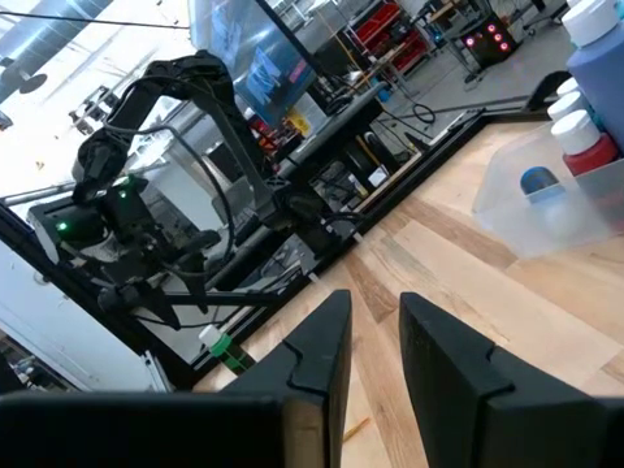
Alignment to the bottle at pixel (618,64), two components please: lateral and vertical. Round it. Spell it out.
Answer:
eighteen centimetres right; seven centimetres up
how far away is the bottle at pixel (618,64) from the camera in this shot
Round it. Spell it out.
Answer:
twenty-eight centimetres
